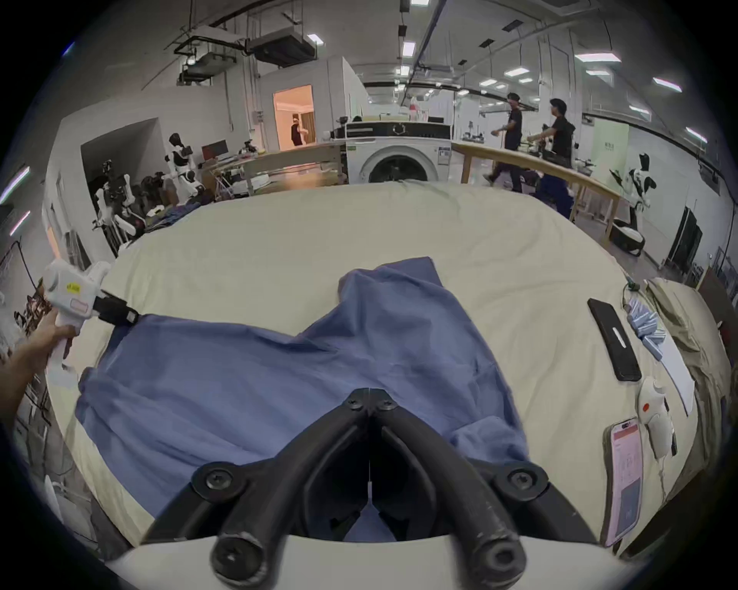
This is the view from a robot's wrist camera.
1. From where this photo was taken, how far away is the spot at 324,190? Answer in a sentence.
The z-distance from the camera to the spot at 324,190 is 759 mm.
2. When you look at this photo, can you tell me which of the two, the spot at 261,286 or the spot at 491,373, is positioned farther away from the camera that took it? Answer in a sentence.
Comparing how far the spot at 261,286 and the spot at 491,373 are from the camera, the farther is the spot at 261,286.
3. How much distance separates the camera from the spot at 444,273? Answer in a sentence.
Along the camera's viewing axis, the spot at 444,273 is 323 mm out.
4. Report the depth value at the spot at 206,171. Answer in a sentence.
Measured from the camera, the spot at 206,171 is 3120 mm away.
5. Which is further off, the spot at 342,289 or the spot at 456,169? Answer in a sentence.
As for the spot at 342,289 and the spot at 456,169, the farther away is the spot at 456,169.
